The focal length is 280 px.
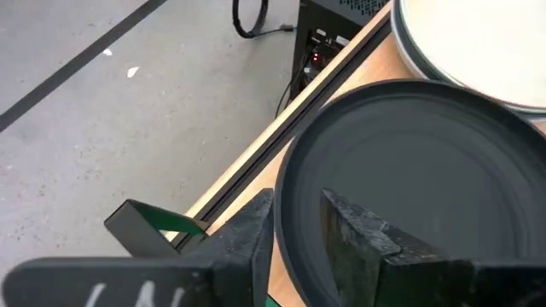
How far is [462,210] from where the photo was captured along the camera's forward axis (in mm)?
202

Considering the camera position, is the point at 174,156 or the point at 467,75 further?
the point at 174,156

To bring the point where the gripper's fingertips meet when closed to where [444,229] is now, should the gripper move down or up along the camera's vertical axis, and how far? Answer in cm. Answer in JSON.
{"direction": "down", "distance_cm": 3.4}

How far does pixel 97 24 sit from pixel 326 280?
161.5 cm

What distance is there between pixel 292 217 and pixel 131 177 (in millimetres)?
1075

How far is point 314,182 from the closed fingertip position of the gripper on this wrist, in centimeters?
8.7

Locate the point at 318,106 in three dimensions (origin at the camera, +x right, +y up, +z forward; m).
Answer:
(0.039, 0.044, 0.245)

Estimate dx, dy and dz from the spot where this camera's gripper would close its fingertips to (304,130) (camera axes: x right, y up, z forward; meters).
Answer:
(0.010, 0.037, 0.082)

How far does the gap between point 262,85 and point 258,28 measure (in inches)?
9.97

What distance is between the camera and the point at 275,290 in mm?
196

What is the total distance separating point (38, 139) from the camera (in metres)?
1.13

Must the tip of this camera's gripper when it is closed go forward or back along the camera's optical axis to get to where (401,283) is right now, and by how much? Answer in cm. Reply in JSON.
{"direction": "back", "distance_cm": 5.7}

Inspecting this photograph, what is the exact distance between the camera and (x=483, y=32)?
0.23 metres

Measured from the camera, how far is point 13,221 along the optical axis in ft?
3.39

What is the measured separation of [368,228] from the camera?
0.07m

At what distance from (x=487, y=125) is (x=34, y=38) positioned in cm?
176.1

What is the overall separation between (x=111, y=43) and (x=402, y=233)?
5.064 ft

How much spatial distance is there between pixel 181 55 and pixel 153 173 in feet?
1.80

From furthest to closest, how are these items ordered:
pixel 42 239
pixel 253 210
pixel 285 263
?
pixel 42 239, pixel 285 263, pixel 253 210

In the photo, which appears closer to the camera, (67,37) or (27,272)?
(27,272)

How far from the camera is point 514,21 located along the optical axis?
0.24m

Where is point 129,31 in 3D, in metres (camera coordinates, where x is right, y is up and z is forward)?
(-0.689, 0.590, 1.290)

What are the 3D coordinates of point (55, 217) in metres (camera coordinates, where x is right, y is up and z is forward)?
(-0.840, -0.236, 1.040)

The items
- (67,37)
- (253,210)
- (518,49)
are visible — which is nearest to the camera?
(253,210)

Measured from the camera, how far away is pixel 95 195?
106.7cm

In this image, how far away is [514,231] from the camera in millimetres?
193
